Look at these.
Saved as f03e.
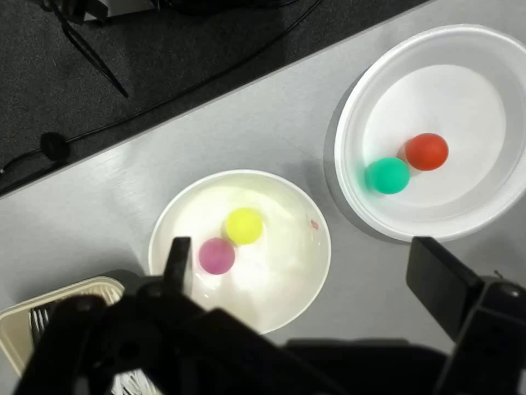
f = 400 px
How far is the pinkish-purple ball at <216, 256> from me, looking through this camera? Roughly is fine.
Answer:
~43 centimeters.
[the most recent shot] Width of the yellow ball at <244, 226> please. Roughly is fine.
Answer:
~4 centimeters.
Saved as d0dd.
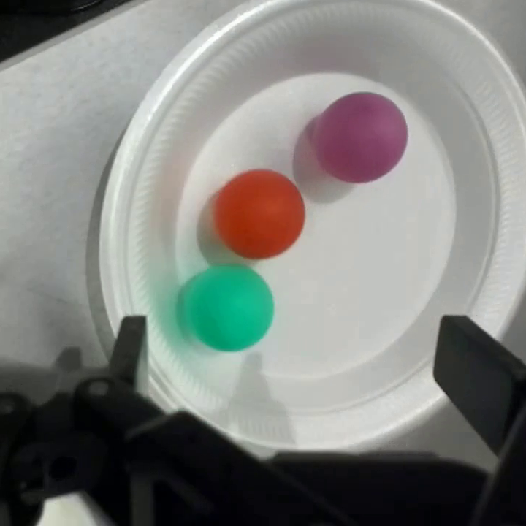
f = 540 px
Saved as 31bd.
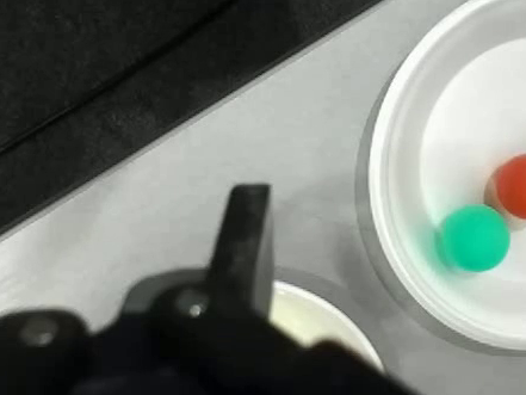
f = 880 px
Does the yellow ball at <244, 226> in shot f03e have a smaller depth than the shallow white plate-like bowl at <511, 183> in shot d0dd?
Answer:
No.
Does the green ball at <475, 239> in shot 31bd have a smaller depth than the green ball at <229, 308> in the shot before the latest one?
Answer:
No.
